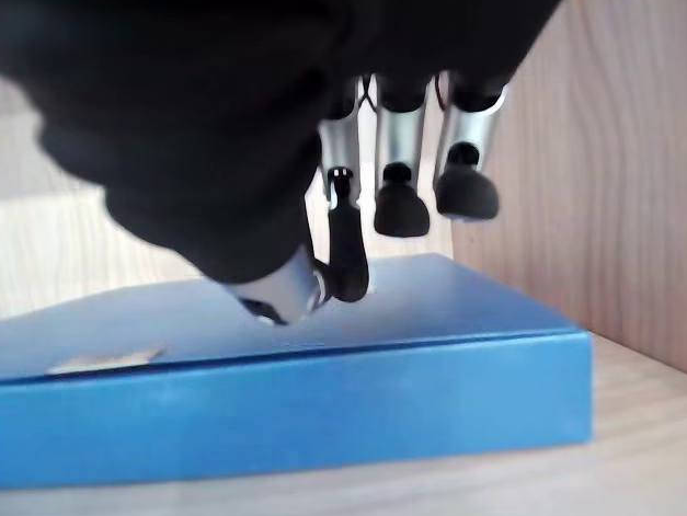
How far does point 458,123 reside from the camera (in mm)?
119

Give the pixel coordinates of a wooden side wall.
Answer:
[639,160]

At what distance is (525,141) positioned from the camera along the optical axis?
259mm

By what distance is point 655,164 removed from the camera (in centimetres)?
17.3

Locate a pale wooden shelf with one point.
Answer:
(605, 477)

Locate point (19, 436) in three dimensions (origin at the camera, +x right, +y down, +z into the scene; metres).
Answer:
(-0.140, 0.077, 0.140)

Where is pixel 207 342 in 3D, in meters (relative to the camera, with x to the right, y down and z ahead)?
(-0.067, 0.042, 0.167)

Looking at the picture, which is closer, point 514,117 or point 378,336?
point 378,336

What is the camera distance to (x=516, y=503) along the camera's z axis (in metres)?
0.13

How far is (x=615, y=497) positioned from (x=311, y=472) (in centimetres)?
11.5

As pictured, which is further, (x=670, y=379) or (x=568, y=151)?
(x=568, y=151)

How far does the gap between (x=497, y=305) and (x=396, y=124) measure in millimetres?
108

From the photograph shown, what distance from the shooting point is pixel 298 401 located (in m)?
0.14

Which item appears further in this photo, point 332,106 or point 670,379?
point 670,379

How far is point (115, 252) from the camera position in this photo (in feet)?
1.34

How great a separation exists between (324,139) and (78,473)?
0.18 metres

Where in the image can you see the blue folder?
(320,401)

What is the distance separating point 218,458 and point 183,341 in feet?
0.19

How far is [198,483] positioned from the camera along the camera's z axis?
141 millimetres

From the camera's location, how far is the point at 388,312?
18.8cm
